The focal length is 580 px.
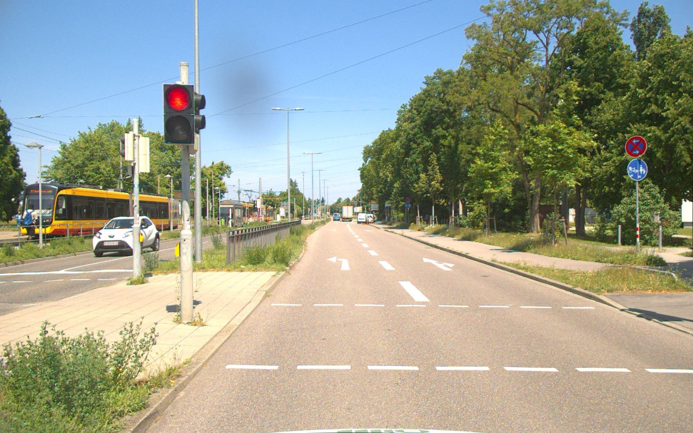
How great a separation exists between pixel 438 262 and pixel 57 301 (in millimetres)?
11551

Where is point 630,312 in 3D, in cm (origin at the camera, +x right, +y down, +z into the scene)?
(448, 153, 939)

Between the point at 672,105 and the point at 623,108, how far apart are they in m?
5.58

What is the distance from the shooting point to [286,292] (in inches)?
448

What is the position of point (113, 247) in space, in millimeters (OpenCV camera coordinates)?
(-9324, 1286, 22802)

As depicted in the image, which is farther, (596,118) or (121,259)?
(596,118)

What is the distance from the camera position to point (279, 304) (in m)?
9.86

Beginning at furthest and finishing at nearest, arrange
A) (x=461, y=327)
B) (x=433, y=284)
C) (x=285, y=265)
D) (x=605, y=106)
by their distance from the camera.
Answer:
(x=605, y=106), (x=285, y=265), (x=433, y=284), (x=461, y=327)

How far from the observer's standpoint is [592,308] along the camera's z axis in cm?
969

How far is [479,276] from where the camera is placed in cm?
1458

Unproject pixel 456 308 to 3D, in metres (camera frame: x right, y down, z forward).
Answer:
(1.69, 1.48, 9.45)

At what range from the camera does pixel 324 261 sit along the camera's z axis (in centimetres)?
1886

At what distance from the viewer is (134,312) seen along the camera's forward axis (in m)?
8.41

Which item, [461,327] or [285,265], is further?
[285,265]

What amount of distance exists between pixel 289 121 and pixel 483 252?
23.3 meters

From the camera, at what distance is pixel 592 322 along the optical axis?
8451mm

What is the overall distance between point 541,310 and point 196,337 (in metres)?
5.48

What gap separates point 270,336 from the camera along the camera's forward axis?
7.25 metres

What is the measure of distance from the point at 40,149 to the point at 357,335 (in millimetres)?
20331

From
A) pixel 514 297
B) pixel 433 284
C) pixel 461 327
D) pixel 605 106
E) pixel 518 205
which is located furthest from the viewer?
pixel 518 205

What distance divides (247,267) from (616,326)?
30.7ft

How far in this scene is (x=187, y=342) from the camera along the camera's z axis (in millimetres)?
6624

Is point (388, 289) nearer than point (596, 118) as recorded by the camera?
Yes
